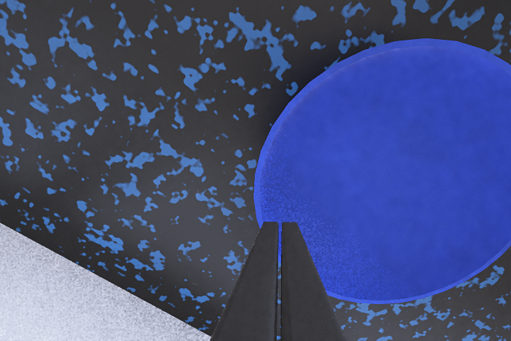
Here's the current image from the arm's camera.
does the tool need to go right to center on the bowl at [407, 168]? yes
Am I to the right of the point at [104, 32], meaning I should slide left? yes
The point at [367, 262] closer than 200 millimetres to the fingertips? yes
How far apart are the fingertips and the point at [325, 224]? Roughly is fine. about 108 millimetres
